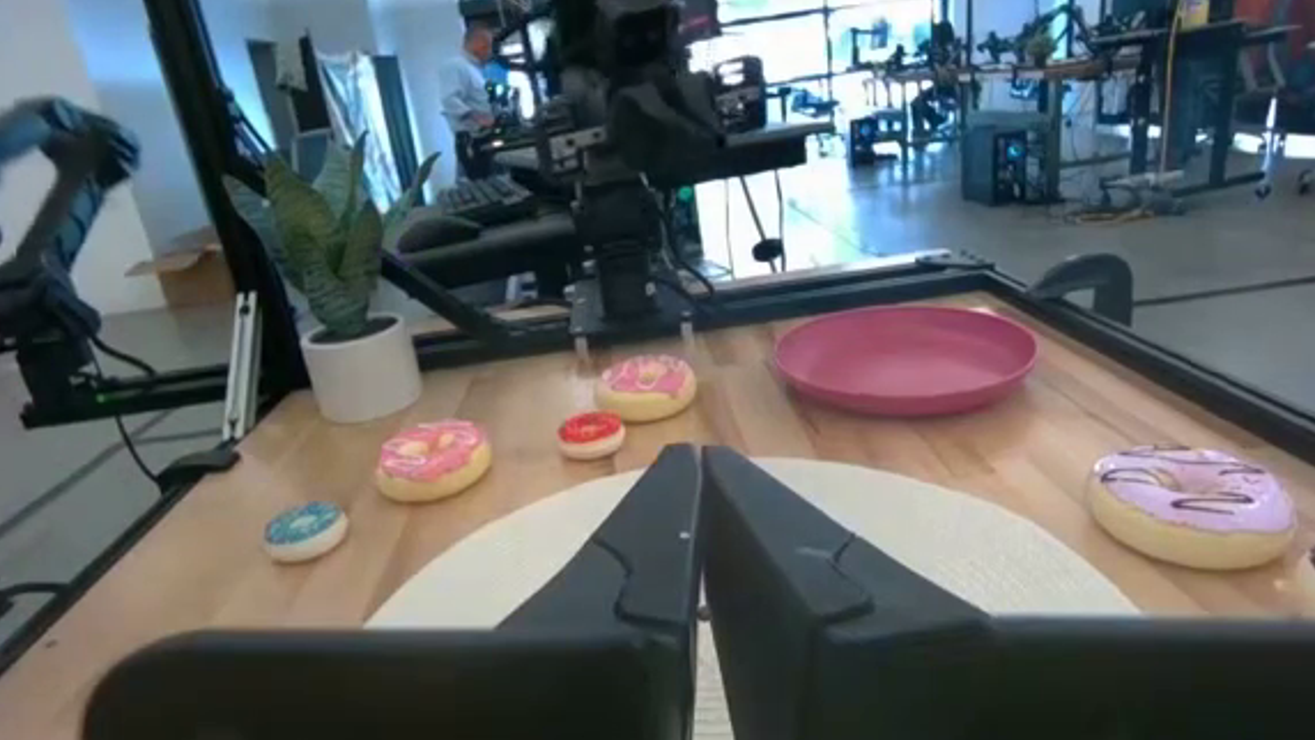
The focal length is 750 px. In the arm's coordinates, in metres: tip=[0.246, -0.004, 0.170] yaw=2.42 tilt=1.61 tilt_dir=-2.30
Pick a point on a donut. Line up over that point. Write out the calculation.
Donut: at (1187, 504)
Going straight down, the gripper lands: below the image
Error right in the image ≈ 0.229 m
Error up in the image ≈ 0.208 m
Image right, in the arm's axes = (cos(yaw), sin(yaw)) = (cos(2.42), sin(2.42)) = (-0.751, 0.661)
Image up, in the arm's axes = (-sin(yaw), cos(yaw)) = (-0.661, -0.751)
Move = error right · image right + error up · image up = 0.229 · (-0.751, 0.661) + 0.208 · (-0.661, -0.751) = (-0.309, -0.005) m
Goal = tip + move = (0.246, -0.004) + (-0.309, -0.005) = (-0.063, -0.009) m
Distance to move = √((-0.309)² + (-0.005)²) = 0.309 m
Lined up already (within 0.02 m)? 0.309 ≥ 0.02, so no
